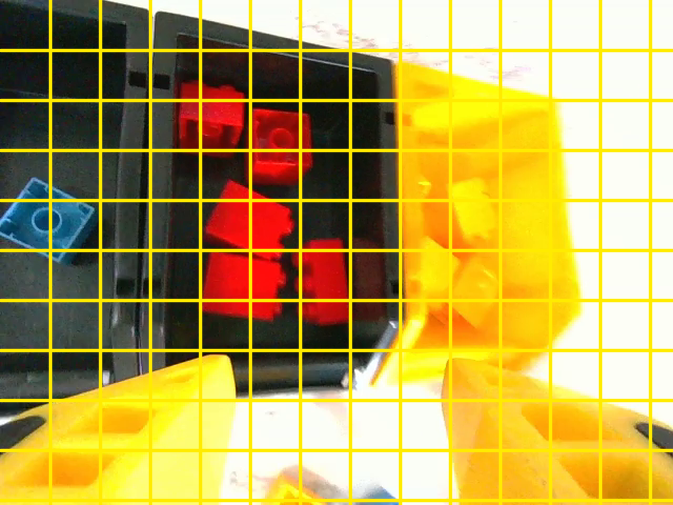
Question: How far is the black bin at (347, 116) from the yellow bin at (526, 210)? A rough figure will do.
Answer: 132 millimetres

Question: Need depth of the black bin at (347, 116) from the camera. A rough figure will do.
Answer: 250 millimetres

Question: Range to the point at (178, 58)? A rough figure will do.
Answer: 191 millimetres

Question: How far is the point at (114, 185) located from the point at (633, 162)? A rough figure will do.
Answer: 457 millimetres

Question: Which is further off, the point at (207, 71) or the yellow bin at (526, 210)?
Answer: the yellow bin at (526, 210)

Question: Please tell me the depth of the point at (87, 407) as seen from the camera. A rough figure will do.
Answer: 68 millimetres

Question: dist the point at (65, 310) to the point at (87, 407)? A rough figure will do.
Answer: 182 millimetres

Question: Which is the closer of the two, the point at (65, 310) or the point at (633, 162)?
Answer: the point at (65, 310)

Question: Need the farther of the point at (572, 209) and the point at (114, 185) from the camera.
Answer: the point at (572, 209)

